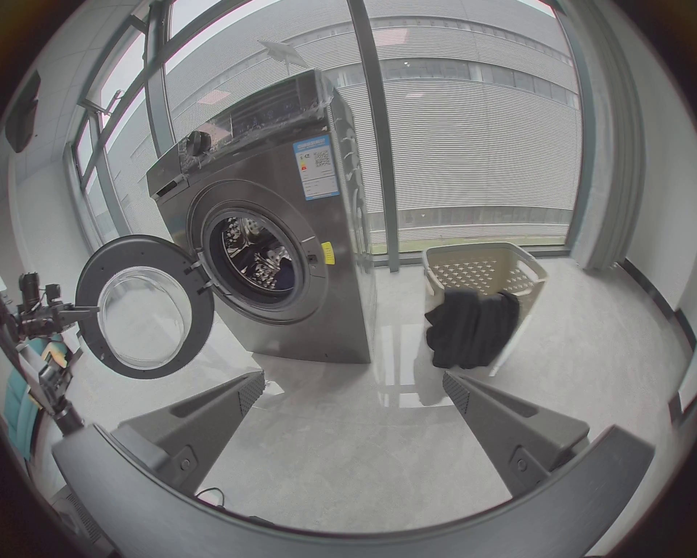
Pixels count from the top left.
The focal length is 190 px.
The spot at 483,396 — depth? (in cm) 6.0
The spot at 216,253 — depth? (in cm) 51.6
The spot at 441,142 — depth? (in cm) 81.7
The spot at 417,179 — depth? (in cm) 96.2
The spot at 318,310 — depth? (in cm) 52.9
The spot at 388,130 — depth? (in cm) 72.3
